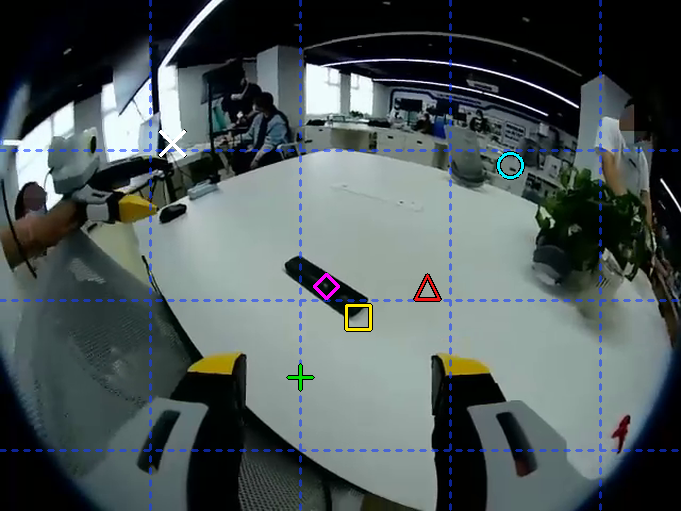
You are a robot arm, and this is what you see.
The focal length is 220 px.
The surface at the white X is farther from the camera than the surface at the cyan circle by 0.685 meters.
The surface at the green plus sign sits 0.225 meters from the camera.
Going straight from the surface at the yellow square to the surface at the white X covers 3.794 meters.
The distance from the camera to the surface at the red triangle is 0.339 meters.
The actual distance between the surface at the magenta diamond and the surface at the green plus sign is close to 0.138 meters.
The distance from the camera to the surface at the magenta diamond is 0.325 meters.
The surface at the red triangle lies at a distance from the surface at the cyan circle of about 2.402 meters.
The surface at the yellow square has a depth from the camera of 0.295 meters.
